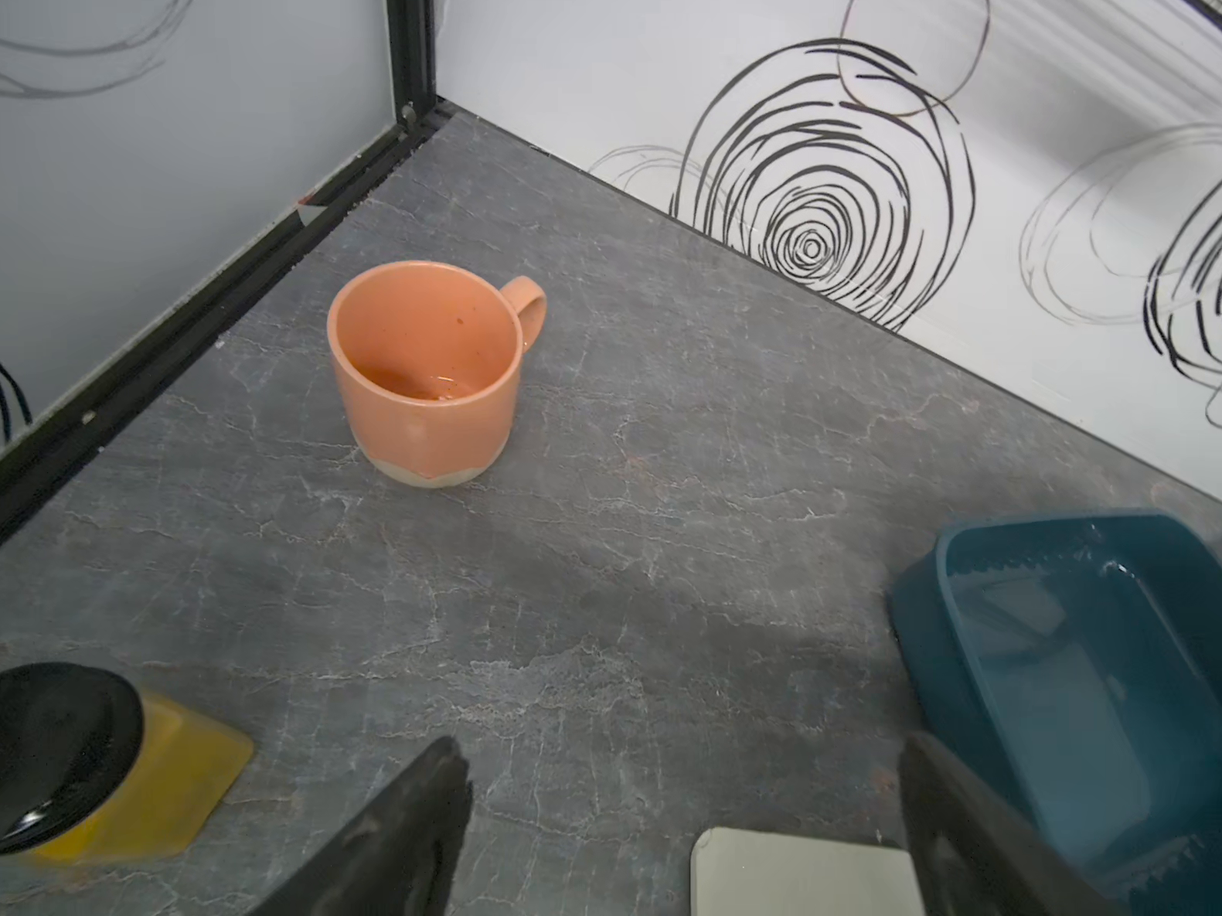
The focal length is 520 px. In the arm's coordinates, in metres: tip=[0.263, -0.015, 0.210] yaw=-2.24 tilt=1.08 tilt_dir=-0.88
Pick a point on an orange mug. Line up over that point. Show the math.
Orange mug: at (430, 334)
Going straight down, the gripper lands at: (529, 790)
Offset right in the picture ≈ -0.096 m
Offset up in the picture ≈ 0.215 m
Picture right, in the arm's axes = (cos(yaw), sin(yaw)) = (cos(-2.24), sin(-2.24)) = (-0.620, -0.784)
Picture up, in the arm's axes = (-sin(yaw), cos(yaw)) = (0.784, -0.620)
Move = offset right × picture right + offset up × picture up = -0.096 × (-0.620, -0.784) + 0.215 × (0.784, -0.620) = (0.228, -0.058) m
Target = tip + move = (0.263, -0.015) + (0.228, -0.058) = (0.491, -0.073) m
Length of the move = √(0.228² + (-0.058)²) = 0.235 m
Already lined up (within 0.02 m)? 0.235 ≥ 0.02, so no
